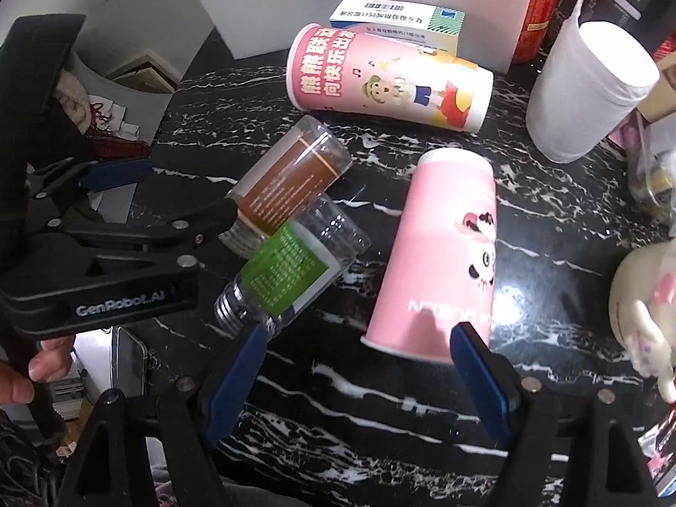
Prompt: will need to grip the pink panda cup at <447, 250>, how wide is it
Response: approx. 2.7 inches

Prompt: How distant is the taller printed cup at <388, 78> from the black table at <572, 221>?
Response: approx. 8.0 inches

